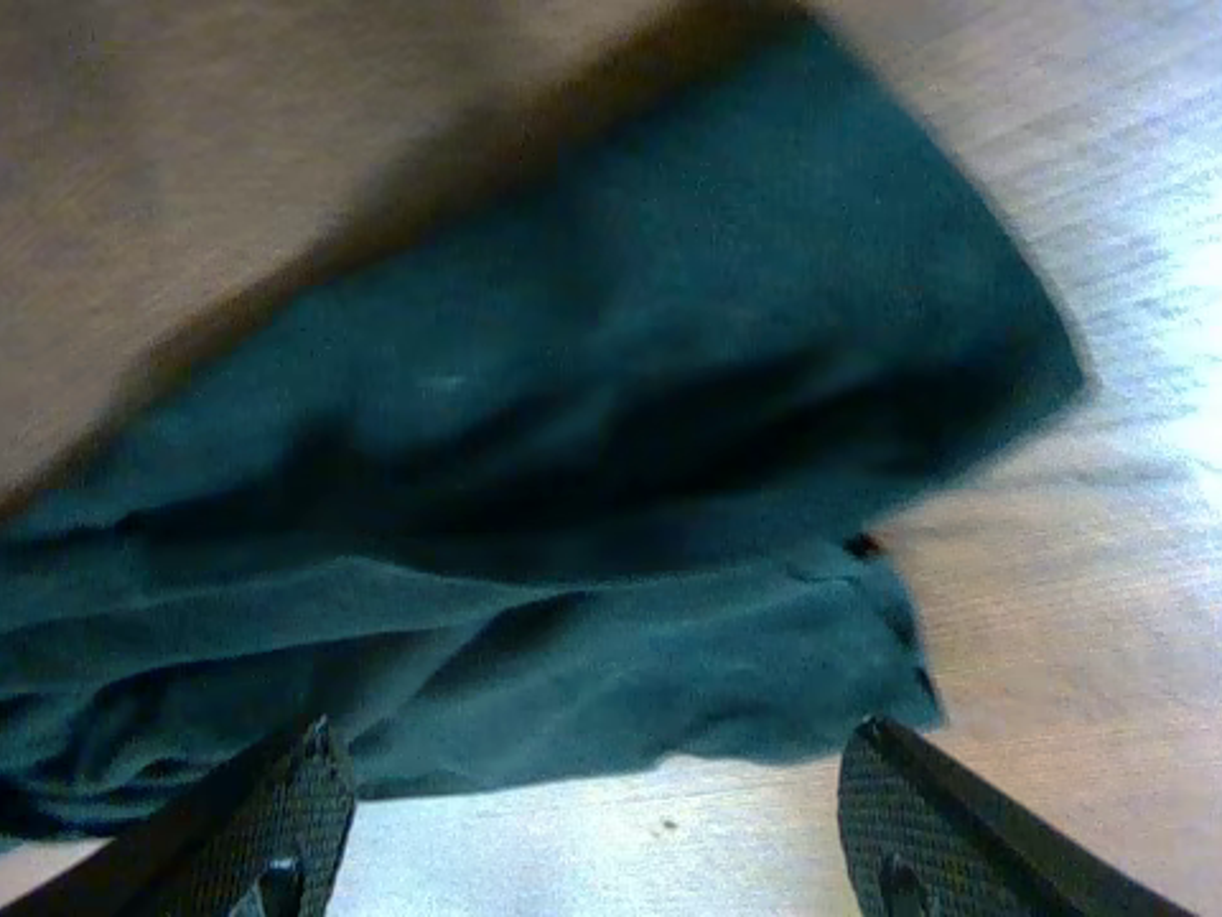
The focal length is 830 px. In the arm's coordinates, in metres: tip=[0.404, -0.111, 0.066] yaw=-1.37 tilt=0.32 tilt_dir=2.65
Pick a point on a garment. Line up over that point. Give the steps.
Garment: at (472, 526)
Where the gripper would land: (676, 402)
Gap right in the picture ≈ -0.041 m
Gap up in the picture ≈ -0.035 m
Picture right, in the arm's axes = (cos(yaw), sin(yaw)) = (cos(-1.37), sin(-1.37)) = (0.199, -0.980)
Picture up, in the arm's axes = (-sin(yaw), cos(yaw)) = (0.980, 0.199)
Move = gap right × picture right + gap up × picture up = -0.041 × (0.199, -0.980) + (-0.035) × (0.980, 0.199) = (-0.042, 0.033) m
Target = tip + move = (0.404, -0.111) + (-0.042, 0.033) = (0.362, -0.078) m
Distance to move = √((-0.042)² + 0.033²) = 0.053 m
Lined up before the move (within 0.02 m)? 0.053 ≥ 0.02, so no
